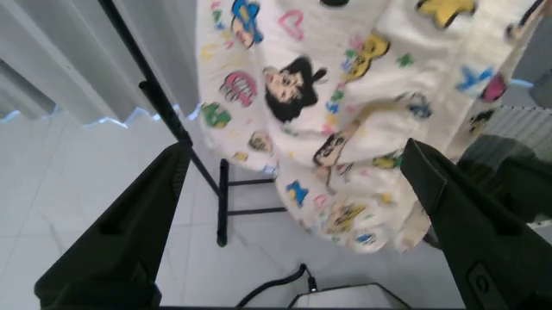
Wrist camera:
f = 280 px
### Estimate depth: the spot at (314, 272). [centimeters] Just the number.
111.5

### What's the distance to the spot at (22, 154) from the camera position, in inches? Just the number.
56.1

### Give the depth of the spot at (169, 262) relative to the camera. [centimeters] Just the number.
116.5

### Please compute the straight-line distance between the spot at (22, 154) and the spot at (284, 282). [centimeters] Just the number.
145.3

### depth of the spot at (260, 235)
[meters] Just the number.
1.199

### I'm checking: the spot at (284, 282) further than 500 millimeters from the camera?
Yes.

